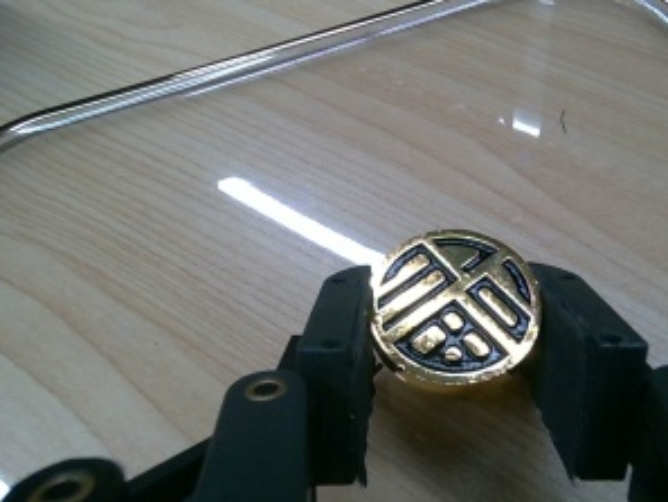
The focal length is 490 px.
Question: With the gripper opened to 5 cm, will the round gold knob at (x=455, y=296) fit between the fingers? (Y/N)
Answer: Y

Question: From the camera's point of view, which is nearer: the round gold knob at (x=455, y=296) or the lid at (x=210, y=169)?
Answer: the round gold knob

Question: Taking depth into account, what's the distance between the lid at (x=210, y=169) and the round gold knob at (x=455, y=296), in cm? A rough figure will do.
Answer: 10 cm

